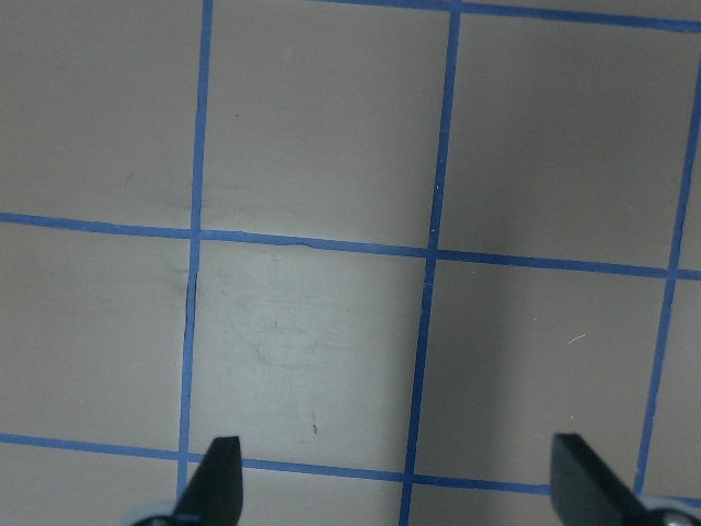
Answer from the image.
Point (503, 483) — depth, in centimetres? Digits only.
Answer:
53
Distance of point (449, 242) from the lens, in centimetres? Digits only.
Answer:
51
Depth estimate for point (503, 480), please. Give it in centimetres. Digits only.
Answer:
53
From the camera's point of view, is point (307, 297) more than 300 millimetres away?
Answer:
yep
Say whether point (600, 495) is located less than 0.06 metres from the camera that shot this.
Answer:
nope
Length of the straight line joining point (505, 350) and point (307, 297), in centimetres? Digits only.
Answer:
21
